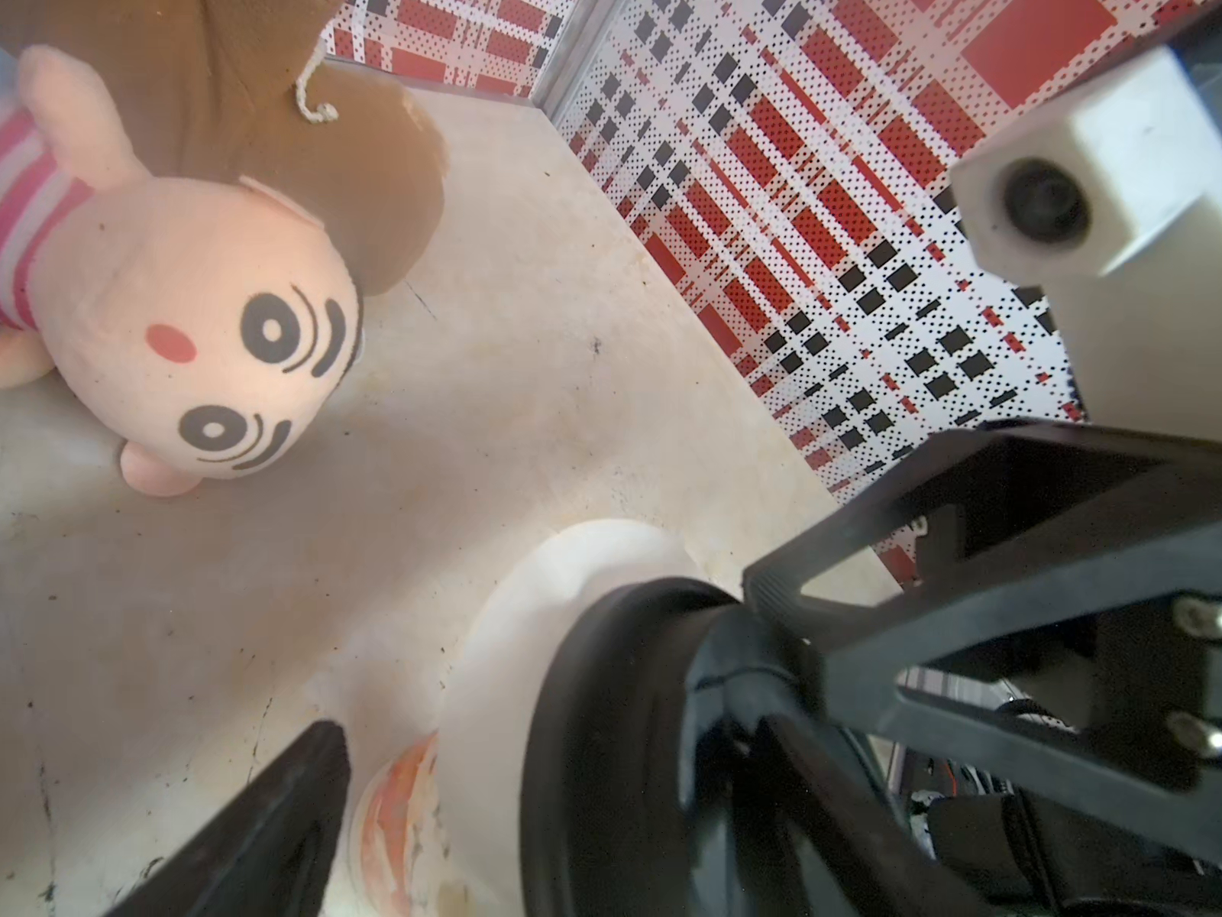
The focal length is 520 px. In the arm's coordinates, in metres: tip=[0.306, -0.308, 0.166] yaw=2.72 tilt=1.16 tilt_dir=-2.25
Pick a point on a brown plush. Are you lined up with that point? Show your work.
Brown plush: pixel (198, 65)
Spot straight below the gripper: (546, 744)
Error right in the image ≈ -0.135 m
Error up in the image ≈ 0.238 m
Image right, in the arm's axes = (cos(yaw), sin(yaw)) = (cos(2.72), sin(2.72)) = (-0.912, 0.409)
Image up, in the arm's axes = (-sin(yaw), cos(yaw)) = (-0.409, -0.912)
Move = error right × image right + error up × image up = -0.135 × (-0.912, 0.409) + 0.238 × (-0.409, -0.912) = (0.026, -0.272) m
New position = tip + move = (0.306, -0.308) + (0.026, -0.272) = (0.332, -0.580) m
Distance to move = √(0.026² + (-0.272)²) = 0.273 m
Lined up (within 0.02 m)? 0.273 ≥ 0.02, so no
